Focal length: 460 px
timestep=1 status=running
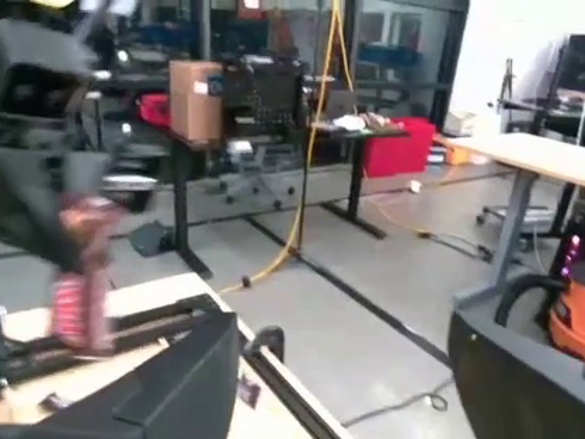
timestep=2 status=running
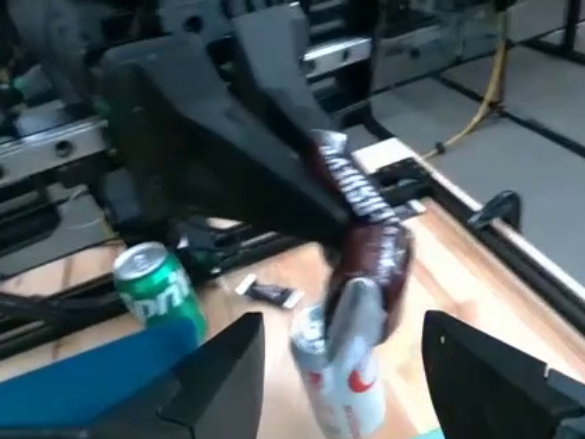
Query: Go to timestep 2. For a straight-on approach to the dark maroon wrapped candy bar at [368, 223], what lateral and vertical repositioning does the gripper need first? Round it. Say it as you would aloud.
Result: one centimetre to the right; two centimetres up
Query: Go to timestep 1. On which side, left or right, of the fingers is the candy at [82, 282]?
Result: left
